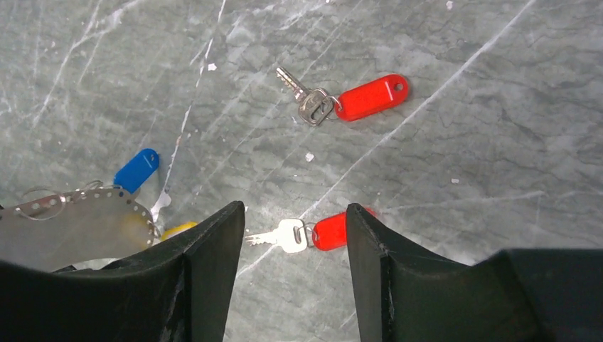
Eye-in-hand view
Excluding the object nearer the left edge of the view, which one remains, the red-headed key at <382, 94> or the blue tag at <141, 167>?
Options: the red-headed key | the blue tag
the red-headed key
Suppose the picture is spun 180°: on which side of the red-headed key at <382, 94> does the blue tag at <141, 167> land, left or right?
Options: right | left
right
